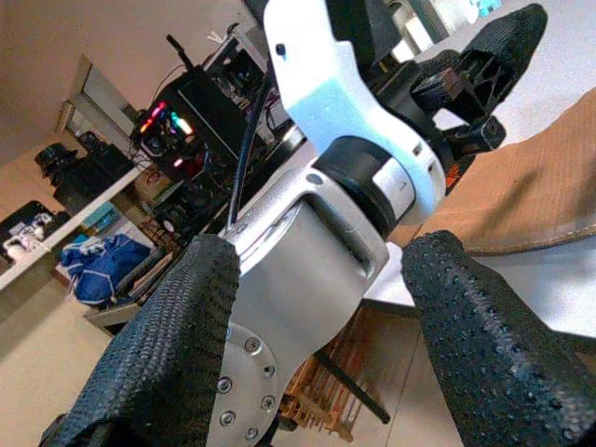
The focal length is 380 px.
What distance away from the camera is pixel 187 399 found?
63 mm

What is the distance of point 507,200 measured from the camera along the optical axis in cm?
26.2

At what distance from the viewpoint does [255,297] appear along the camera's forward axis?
0.441 feet

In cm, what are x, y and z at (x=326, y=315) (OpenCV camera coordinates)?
(1.2, 3.8, 14.6)

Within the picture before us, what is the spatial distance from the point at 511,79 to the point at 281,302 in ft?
0.52

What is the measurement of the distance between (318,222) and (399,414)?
3.036ft

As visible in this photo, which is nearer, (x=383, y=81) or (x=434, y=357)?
(x=434, y=357)

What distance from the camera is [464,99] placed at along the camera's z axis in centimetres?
18.1

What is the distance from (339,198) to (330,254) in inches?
0.87

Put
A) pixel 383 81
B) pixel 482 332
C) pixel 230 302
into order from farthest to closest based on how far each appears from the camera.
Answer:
pixel 383 81 → pixel 230 302 → pixel 482 332

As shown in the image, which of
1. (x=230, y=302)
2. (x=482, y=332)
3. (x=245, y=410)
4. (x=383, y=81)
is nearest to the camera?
(x=482, y=332)

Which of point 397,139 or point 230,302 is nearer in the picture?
point 230,302

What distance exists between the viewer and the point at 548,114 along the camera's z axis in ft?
1.03

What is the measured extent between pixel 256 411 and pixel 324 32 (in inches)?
5.95

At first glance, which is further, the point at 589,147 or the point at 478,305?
the point at 589,147

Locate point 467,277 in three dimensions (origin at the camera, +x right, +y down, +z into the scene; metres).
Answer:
(0.035, 0.012, 0.075)

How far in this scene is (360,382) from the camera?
3.307 feet

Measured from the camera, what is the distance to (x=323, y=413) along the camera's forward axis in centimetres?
90.9

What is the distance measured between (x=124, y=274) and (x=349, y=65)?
112.5 cm

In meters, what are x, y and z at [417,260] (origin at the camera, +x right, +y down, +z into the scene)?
(0.031, 0.011, 0.095)

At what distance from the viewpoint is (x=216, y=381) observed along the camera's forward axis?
0.247ft

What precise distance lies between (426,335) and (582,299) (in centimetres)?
13.9

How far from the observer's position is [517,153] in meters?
0.29
